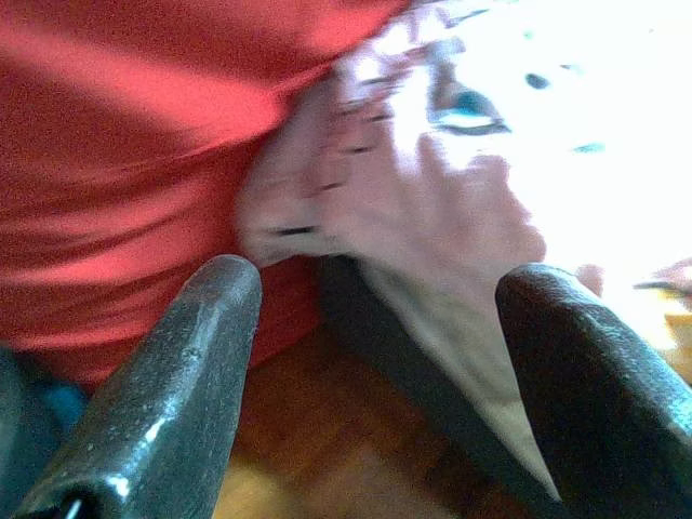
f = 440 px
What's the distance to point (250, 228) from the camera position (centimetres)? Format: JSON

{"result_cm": 45.6}

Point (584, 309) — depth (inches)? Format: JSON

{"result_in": 2.9}

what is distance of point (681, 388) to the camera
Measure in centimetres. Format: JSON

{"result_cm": 5.9}

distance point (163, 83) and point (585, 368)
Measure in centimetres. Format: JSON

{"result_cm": 26.5}

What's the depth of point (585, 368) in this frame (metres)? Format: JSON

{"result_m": 0.068}

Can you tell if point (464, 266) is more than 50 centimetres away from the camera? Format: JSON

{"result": false}

